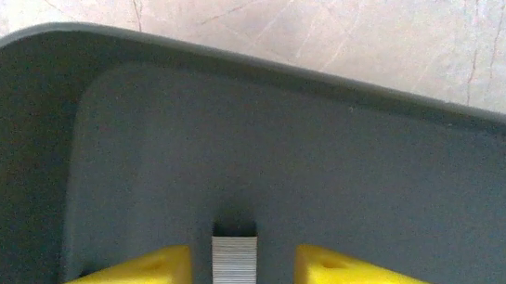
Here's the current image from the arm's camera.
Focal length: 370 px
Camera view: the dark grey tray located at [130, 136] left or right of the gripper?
left
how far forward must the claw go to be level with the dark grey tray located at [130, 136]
2.1 cm
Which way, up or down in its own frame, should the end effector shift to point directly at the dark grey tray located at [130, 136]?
up
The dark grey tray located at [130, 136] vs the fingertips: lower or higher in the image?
higher
